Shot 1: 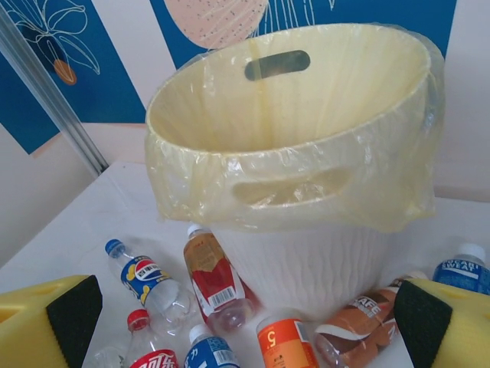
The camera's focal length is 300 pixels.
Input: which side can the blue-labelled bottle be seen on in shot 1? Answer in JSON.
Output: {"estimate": "left"}
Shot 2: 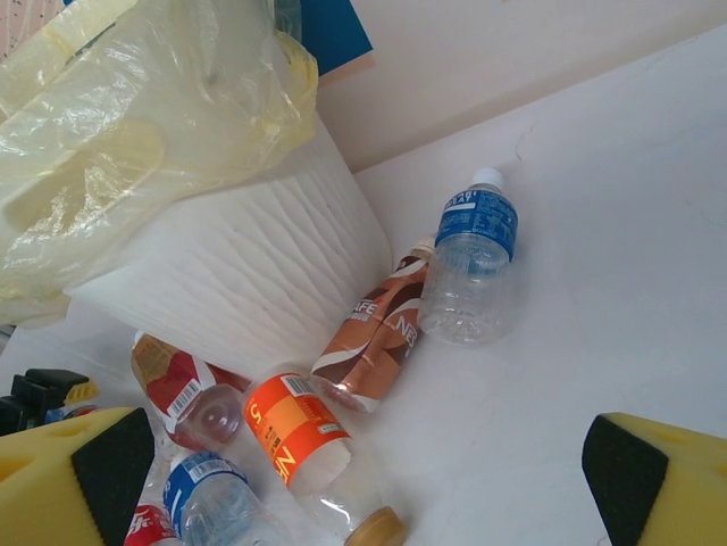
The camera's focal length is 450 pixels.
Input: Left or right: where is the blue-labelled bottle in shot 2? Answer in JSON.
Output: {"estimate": "right"}
